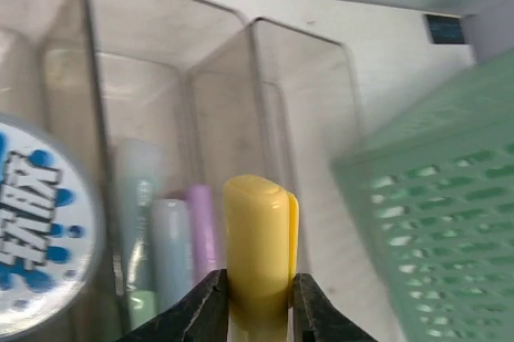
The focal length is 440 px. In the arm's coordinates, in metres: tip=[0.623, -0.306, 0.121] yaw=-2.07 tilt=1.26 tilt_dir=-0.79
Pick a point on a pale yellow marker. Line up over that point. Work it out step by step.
Pale yellow marker: pixel (260, 211)
Going straight down, the gripper lands at: (260, 282)
Offset right in the picture: about -0.020 m
Offset up in the picture: about 0.015 m
Picture right, in the arm's axes = (cos(yaw), sin(yaw)) = (cos(-2.07), sin(-2.07)) = (-0.479, -0.878)
Picture up, in the arm's axes = (-sin(yaw), cos(yaw)) = (0.878, -0.479)
Move = offset right * picture right + offset up * picture up = -0.020 * (-0.479, -0.878) + 0.015 * (0.878, -0.479) = (0.023, 0.010) m
Goal = tip + move = (0.623, -0.306) + (0.023, 0.010) = (0.646, -0.296) m
Length of the move = sqrt(0.023^2 + 0.010^2) = 0.025 m
Lined up before moving (within 0.02 m)? 0.025 >= 0.02, so no
